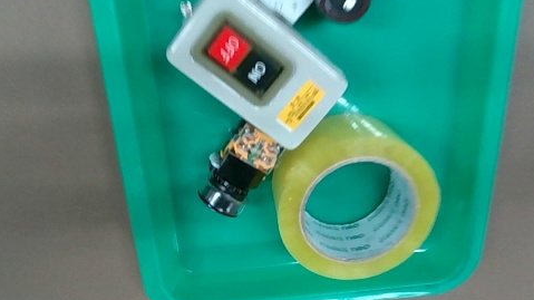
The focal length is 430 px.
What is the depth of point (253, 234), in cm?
34.5
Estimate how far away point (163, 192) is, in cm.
31.4
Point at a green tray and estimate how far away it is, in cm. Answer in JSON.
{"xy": [425, 61], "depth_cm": 30.2}
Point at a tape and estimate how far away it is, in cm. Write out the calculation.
Pixel: (358, 250)
Edge pixels: (291, 252), (412, 148)
Size in pixels = sqrt((412 - 291)^2 + (252 - 148)^2) = 160 px
Actual size ≈ 10.6 cm
Depth = focal length * actual size / size in pixels = 430 * 10.6 / 160 = 28.5 cm
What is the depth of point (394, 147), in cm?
27.9
